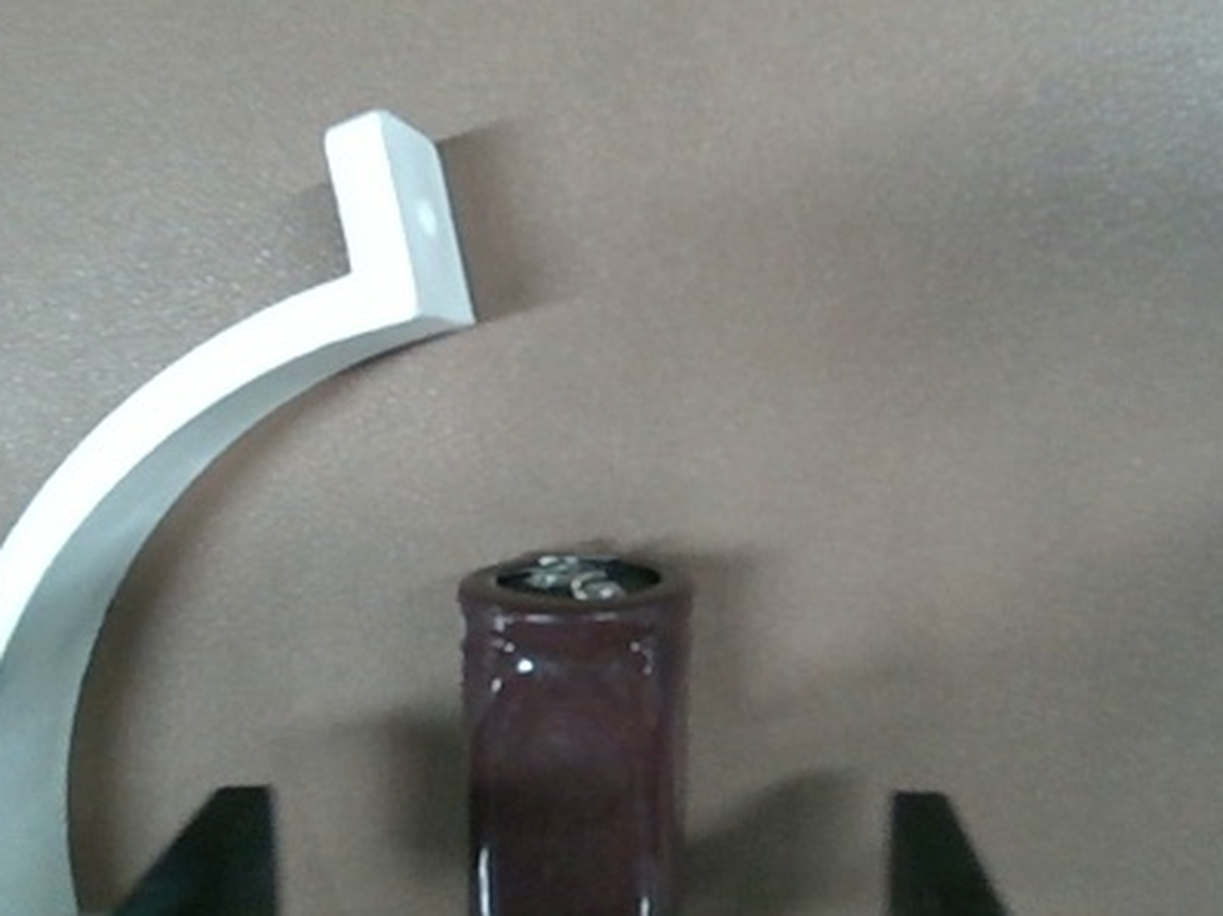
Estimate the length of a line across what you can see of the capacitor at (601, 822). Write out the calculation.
Physical size ~ 2.6 cm
Edge pixels: (468, 822), (680, 822)
Apparent size = 680 - 468 = 212 px
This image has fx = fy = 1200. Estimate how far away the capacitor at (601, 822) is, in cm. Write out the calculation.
Depth = focal length * physical size / apparent size = 1200 * 2.6 / 212 = 14.7 cm
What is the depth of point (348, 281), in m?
0.139
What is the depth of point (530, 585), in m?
0.153
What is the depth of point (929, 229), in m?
0.159
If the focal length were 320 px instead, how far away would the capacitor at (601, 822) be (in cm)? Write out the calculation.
Depth = focal length * physical size / apparent size = 320 * 2.6 / 212 = 3.9 cm
